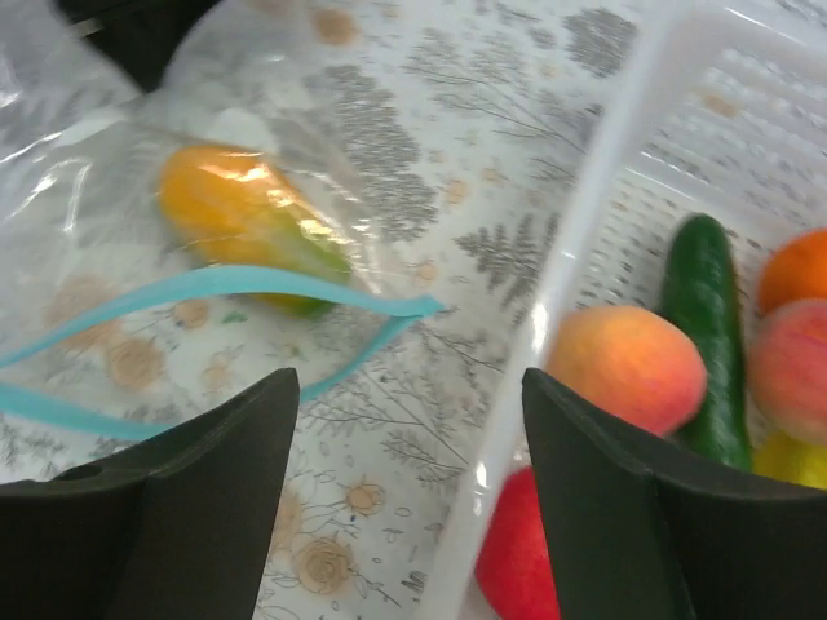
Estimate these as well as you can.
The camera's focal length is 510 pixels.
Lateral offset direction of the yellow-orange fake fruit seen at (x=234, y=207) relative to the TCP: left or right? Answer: left
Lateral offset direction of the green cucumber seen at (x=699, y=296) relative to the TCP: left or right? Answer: right
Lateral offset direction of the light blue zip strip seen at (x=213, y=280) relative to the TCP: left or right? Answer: left
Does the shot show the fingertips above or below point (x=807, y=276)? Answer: below
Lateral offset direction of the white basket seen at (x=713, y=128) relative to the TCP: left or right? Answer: right
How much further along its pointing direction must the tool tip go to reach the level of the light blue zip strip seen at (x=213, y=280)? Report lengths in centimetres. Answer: 5.6
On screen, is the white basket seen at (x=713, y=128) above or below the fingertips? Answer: above
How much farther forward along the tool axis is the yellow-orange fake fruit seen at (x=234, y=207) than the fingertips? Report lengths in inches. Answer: 4.3
